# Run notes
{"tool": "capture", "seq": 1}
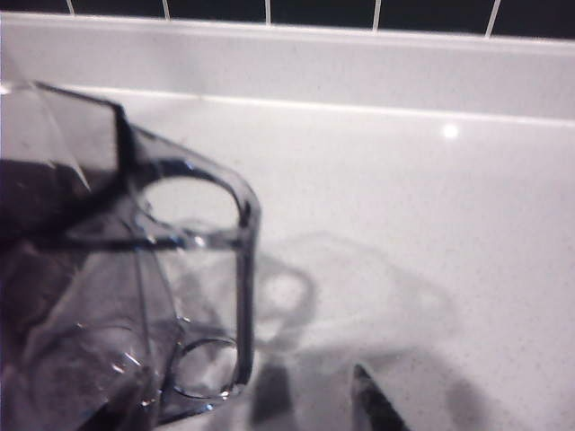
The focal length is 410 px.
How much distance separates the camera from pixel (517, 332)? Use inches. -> Maybe 6.7 inches.
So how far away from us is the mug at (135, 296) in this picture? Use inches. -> Its depth is about 7.1 inches.
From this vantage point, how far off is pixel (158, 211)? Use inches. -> Approximately 9.0 inches.
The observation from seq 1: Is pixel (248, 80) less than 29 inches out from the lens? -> Yes.
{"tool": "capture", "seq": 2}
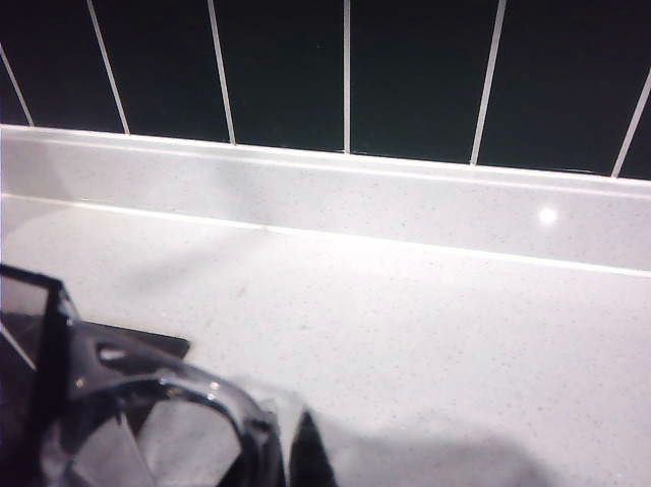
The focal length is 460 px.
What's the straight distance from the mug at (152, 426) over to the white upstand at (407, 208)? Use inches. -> Roughly 7.3 inches.
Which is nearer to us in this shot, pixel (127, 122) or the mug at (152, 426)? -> The mug at (152, 426) is closer.
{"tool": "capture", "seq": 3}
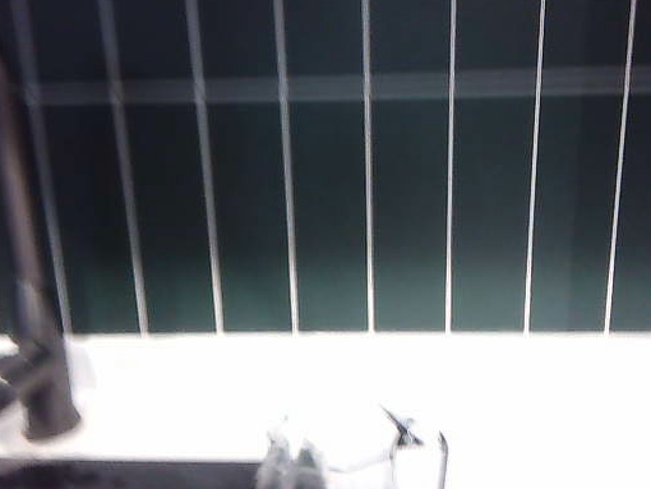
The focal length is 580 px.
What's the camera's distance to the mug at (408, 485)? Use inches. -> Somewhere near 13.0 inches.
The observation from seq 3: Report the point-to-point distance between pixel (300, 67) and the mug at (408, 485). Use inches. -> About 14.2 inches.
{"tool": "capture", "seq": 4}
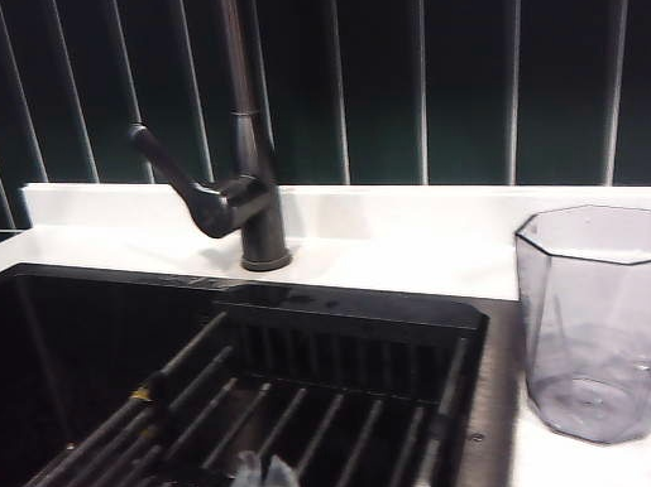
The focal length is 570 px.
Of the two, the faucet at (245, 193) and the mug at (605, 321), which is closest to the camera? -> The mug, it seems.
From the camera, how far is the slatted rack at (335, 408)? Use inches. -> 17.1 inches from the camera.
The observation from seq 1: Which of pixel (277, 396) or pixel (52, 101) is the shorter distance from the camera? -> Pixel (52, 101) is closest.
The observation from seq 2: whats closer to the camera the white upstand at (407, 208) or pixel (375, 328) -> Pixel (375, 328).
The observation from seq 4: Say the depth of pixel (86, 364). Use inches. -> Close to 22.8 inches.
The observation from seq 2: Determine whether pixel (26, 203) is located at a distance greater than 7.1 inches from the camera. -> Yes.
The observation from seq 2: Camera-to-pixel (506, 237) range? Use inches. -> 11.3 inches from the camera.
